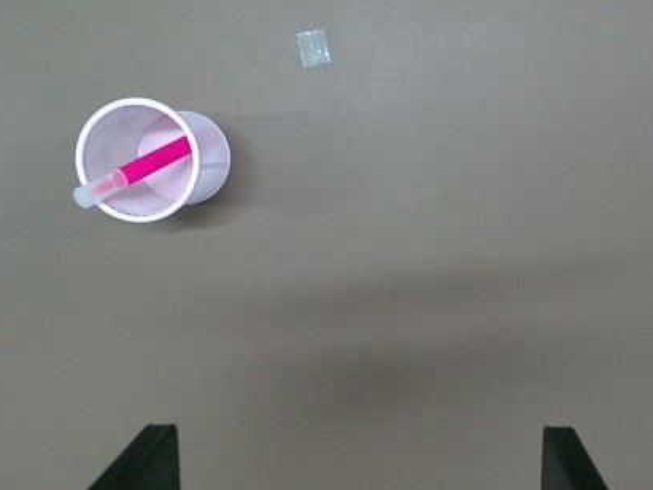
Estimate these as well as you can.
What's the camera's distance to the cup seen at (205, 161)? It's 48.2 cm away.
What's the camera's distance to the surface at (123, 142)? It's 51.2 cm away.
What's the camera's distance to the surface at (231, 37)? It's 52.7 cm away.
What's the camera's distance to the surface at (509, 411)? It's 55.7 cm away.
What's the camera's distance to the surface at (445, 207)? It's 53.2 cm away.
What's the camera's distance to the surface at (210, 248)? It's 56.2 cm away.
what's the real distance the cup seen at (205, 161) to the surface at (447, 476) Around 35.8 cm, point to point.
Guess how far the surface at (447, 476) is from the lens. That's 57.5 cm.
